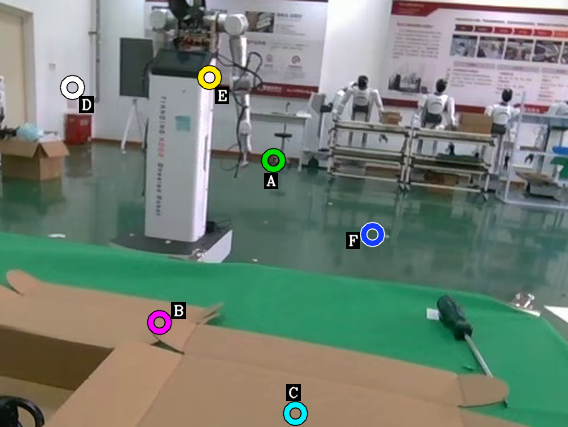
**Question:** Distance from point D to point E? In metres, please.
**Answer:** Roughly 5.10 metres.

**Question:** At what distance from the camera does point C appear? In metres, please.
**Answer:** Depth: 0.40 metres.

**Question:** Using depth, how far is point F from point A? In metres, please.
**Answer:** Approximately 2.91 metres.

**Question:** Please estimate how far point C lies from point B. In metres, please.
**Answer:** ~0.20 metres

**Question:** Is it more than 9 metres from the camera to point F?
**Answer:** No.

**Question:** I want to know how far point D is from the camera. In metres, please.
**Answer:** Estimated at 6.78 metres.

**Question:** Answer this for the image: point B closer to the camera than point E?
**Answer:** Yes.

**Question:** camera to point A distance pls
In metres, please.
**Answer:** Depth: 6.76 metres.

